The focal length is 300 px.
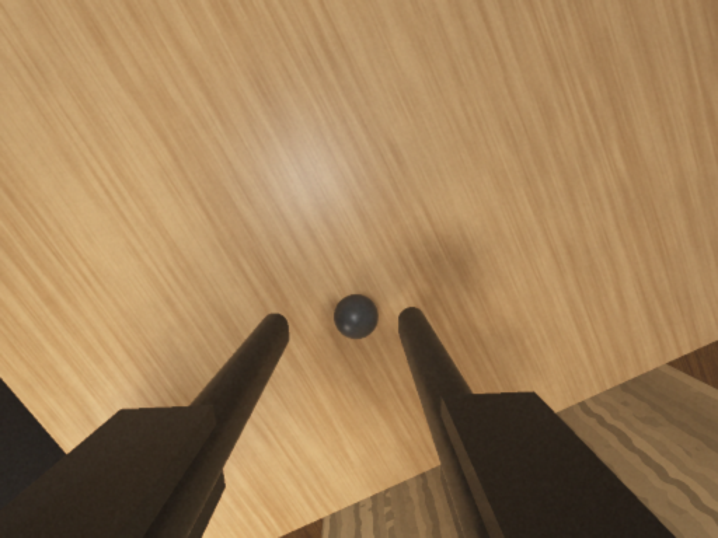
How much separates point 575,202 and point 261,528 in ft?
1.534

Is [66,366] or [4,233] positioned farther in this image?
[66,366]

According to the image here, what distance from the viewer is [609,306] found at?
11.42 inches

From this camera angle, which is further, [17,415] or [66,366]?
[17,415]

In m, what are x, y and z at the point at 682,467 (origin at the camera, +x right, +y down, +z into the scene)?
(0.509, 0.312, 0.473)

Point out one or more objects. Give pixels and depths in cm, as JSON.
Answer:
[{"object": "ball", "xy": [355, 315], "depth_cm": 24.6}]

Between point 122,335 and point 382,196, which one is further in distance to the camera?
point 122,335

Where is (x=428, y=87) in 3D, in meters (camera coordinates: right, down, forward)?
(0.057, -0.150, 0.248)

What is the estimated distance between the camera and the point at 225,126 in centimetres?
25.0

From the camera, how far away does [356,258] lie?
0.903 ft

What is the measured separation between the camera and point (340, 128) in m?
0.252

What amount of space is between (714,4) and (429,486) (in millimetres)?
799

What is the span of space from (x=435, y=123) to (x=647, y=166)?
19.2cm

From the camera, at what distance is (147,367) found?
0.960ft

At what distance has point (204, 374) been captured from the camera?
29.5 centimetres

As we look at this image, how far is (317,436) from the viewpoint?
1.025 ft

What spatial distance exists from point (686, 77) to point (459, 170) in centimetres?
20.0

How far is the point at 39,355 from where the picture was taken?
0.288 m
